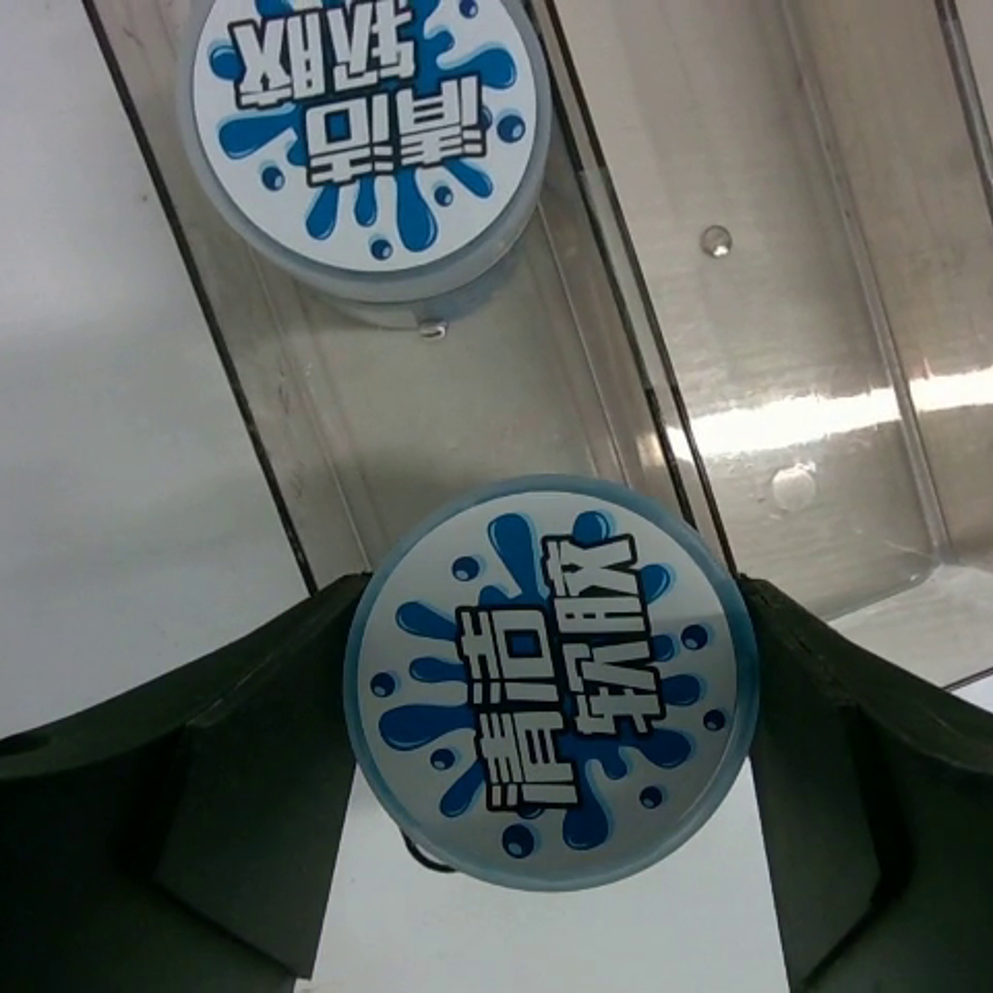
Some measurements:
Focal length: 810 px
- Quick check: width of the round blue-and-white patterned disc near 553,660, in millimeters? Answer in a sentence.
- The physical width of the round blue-and-white patterned disc near 553,660 comes out to 62 millimeters.
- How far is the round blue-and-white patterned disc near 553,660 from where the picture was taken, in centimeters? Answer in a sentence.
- From where the picture was taken, the round blue-and-white patterned disc near 553,660 is about 12 centimeters away.
